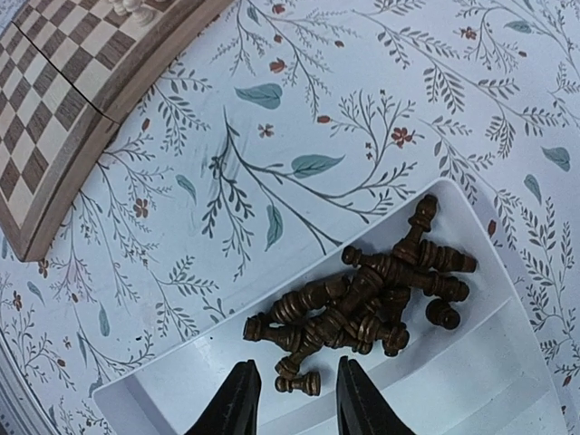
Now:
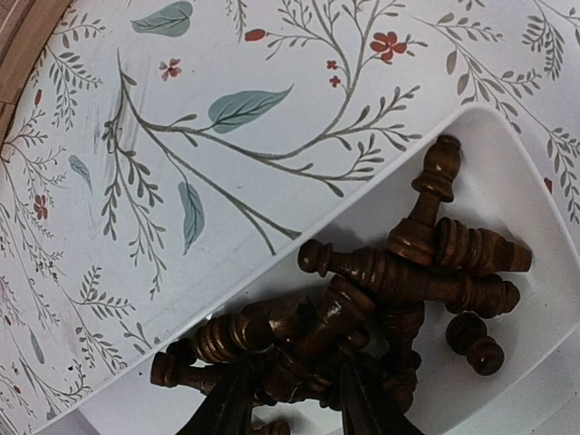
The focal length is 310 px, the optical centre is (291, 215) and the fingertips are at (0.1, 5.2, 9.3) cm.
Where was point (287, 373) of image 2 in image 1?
[335, 322]
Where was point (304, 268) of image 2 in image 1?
[345, 261]
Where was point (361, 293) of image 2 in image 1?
[377, 275]
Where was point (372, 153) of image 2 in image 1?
[387, 199]
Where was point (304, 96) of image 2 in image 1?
[350, 162]
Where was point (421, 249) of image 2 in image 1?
[411, 254]
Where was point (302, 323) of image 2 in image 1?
[344, 287]
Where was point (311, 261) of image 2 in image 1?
[349, 257]
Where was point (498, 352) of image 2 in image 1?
[456, 314]
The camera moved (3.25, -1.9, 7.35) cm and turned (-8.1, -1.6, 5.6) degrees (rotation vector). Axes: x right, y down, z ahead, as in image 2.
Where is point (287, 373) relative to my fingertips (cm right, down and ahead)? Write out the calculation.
Match in image 1: (335, 322)
Lens distortion: large, but it has little effect on this depth
Without the rotation = (335, 322) rotated by (8.1, 1.6, -5.6) degrees = (350, 270)
Disparity in y = 270 - 373 = -103 px
Pixels from centre = 270 - 215 = 55 px
Depth = (focal length · move down - pixels from centre · move ahead) / disparity = (310 · (-1.9) - 55 · 7.35) / (-103) = (-589 - 404.25) / (-103) = -993.25 / (-103) = 9.6 cm
Right of the camera ≈ -0.1 cm
Down from the camera ≈ 5.4 cm
Offset = (right, down, depth) - fingertips = (-0.1, 5.4, 9.6) - (0.1, 5.2, 9.3) = (-0.2, 0.2, 0.3) cm
Between the fingers? yes
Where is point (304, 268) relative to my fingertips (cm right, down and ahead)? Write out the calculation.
Match in image 1: (345, 261)
Lens distortion: small
Without the rotation = (345, 261) rotated by (8.1, 1.6, -5.6) degrees = (355, 211)
Disparity in y = 211 - 268 = -57 px
Pixels from centre = 211 - 215 = -4 px
Depth = (focal length · move down - pixels from centre · move ahead) / disparity = (310 · (-1.9) - (-4) · 7.35) / (-57) = (-589 - (-29.4)) / (-57) = -559.6 / (-57) = 9.8 cm
Right of the camera = (x - centre x) · depth / focal length = (304 - 291) · 9.8 / 310 = 0.4 cm
Down from the camera = (y - centre y) · depth / focal length = (268 - 215) · 9.8 / 310 = 1.7 cm
Offset = (right, down, depth) - fingertips = (0.4, 1.7, 9.8) - (0.1, 5.2, 9.3) = (0.3, -3.5, 0.5) cm
Between the fingers? no
